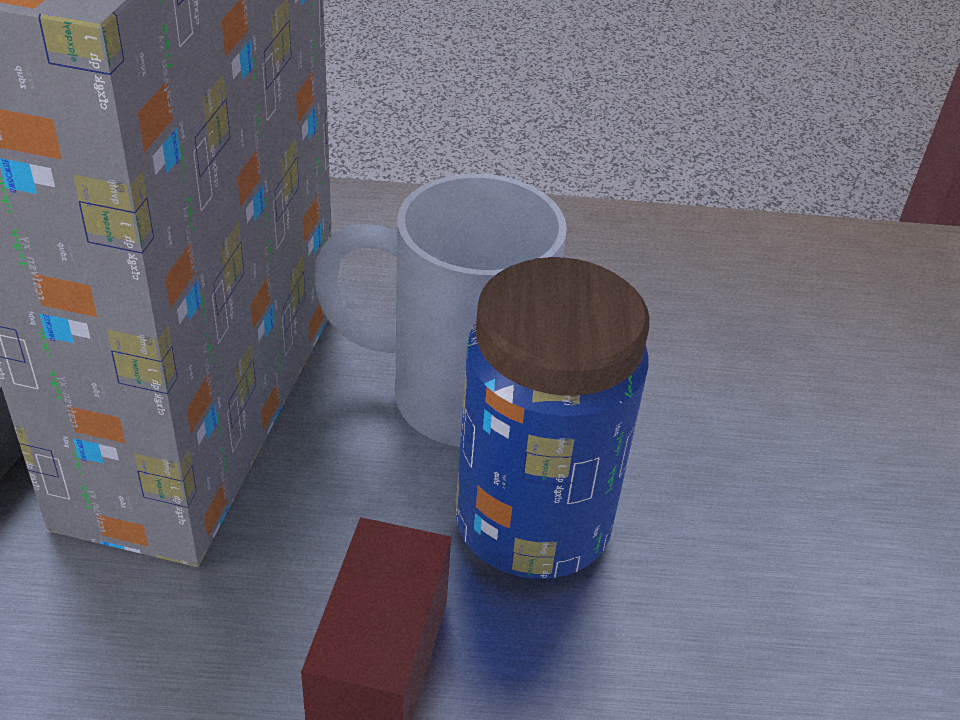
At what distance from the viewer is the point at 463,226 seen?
0.490 m

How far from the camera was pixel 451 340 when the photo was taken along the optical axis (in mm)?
452

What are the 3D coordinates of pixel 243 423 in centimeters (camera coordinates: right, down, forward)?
(-9.4, 2.5, 45.5)

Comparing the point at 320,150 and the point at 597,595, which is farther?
the point at 320,150

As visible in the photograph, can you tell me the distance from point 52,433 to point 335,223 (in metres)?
0.236

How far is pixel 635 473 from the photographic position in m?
0.487

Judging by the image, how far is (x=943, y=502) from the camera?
48.6 cm

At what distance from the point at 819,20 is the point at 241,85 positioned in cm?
199.2

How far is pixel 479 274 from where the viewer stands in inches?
16.82

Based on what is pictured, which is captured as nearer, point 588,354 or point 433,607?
point 588,354

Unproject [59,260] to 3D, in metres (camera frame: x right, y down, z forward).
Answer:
(-0.127, -0.030, 0.344)

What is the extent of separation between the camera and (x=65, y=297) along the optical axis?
13.95 inches

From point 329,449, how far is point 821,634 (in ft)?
0.695

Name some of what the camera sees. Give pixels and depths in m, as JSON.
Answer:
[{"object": "block", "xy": [378, 625], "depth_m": 0.378}]

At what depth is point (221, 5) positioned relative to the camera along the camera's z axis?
13.89 inches

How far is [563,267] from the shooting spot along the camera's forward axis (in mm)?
401

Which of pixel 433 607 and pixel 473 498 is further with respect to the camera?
pixel 473 498

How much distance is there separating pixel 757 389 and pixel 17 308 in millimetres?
324
